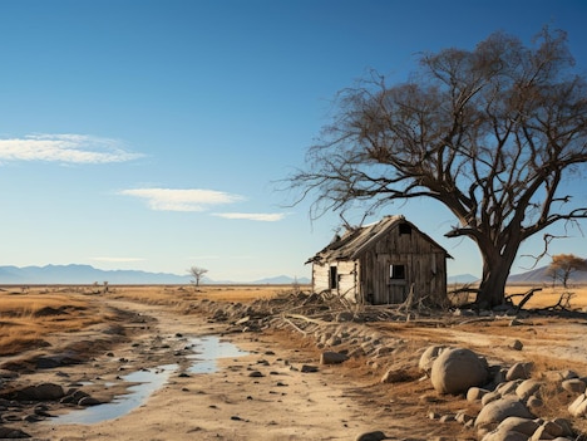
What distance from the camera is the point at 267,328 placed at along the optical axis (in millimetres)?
28375

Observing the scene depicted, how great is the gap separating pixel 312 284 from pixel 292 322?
14062 mm

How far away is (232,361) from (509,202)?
58.5ft

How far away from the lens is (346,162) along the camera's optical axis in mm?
30051

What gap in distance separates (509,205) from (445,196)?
301 cm

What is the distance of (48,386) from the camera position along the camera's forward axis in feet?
40.6

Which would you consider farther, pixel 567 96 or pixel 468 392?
pixel 567 96

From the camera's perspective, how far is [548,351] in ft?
48.8

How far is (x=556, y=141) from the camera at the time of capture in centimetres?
2911

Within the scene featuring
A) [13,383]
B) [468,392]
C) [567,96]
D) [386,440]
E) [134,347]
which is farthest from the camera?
[567,96]

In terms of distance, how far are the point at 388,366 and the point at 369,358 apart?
139 centimetres

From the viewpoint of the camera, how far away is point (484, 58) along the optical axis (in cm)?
2867

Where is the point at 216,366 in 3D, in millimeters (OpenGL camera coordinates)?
(-2025, -3824, -16884)

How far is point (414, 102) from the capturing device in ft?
95.6

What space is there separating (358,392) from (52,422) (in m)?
5.67

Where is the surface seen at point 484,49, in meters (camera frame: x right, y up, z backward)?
(8.63, 7.69, -28.82)

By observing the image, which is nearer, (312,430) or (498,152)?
(312,430)

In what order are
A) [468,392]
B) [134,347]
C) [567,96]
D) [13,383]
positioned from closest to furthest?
[468,392] → [13,383] → [134,347] → [567,96]

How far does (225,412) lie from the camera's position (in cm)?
1083

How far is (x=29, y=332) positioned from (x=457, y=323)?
15.8 metres

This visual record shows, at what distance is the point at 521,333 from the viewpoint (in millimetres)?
20042

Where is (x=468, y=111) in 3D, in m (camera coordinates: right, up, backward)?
(8.10, 5.05, -29.59)

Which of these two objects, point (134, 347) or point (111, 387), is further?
point (134, 347)
